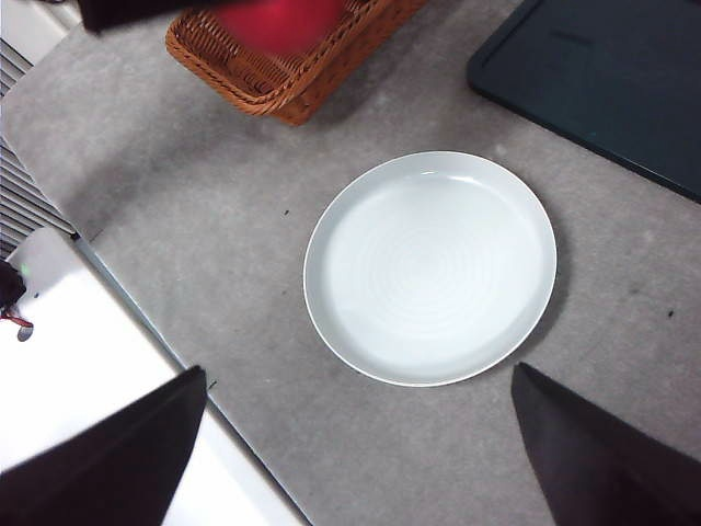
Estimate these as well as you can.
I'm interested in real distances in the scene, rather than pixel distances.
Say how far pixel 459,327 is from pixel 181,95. 412 millimeters.
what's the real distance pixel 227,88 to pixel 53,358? 298 millimeters.
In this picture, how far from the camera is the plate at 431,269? 372 millimeters.
